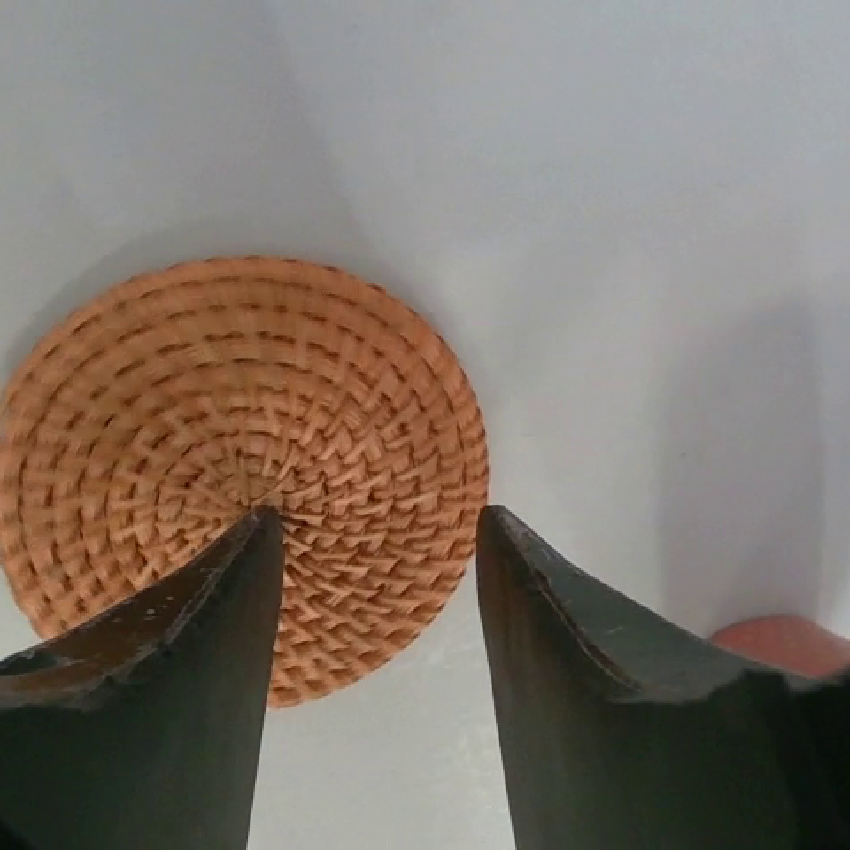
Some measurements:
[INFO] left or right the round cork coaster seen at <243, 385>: left
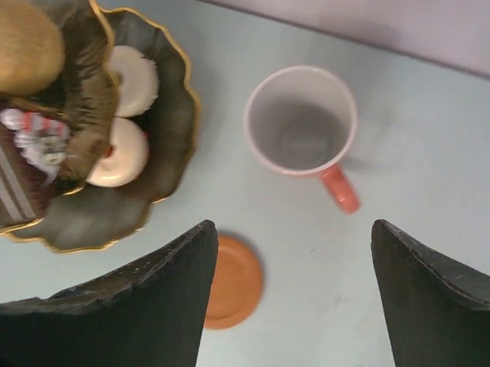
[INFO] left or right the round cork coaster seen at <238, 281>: left
